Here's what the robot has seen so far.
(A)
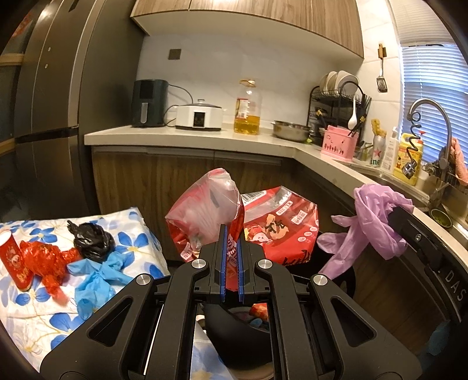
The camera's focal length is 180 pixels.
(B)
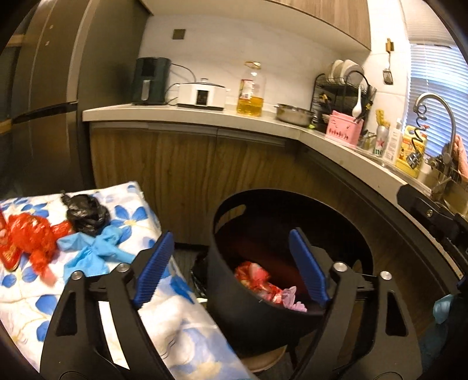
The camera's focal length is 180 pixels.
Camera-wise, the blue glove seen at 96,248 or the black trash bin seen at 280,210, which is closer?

The blue glove

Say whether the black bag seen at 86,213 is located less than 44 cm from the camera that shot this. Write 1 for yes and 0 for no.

1

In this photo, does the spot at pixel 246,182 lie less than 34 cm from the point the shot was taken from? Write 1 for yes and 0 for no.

0

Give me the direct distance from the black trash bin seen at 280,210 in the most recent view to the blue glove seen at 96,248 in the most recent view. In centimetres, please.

About 30.3 cm

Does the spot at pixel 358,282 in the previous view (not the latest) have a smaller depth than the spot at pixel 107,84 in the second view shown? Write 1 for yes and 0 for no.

1

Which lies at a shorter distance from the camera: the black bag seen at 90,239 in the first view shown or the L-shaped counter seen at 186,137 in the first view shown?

The black bag

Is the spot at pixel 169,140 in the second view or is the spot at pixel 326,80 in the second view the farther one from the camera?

The spot at pixel 326,80 in the second view

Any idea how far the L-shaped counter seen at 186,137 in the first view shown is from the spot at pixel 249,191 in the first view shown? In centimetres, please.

About 35.8 cm

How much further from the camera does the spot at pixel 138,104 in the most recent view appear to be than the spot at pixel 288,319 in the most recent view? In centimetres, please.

About 71.7 cm

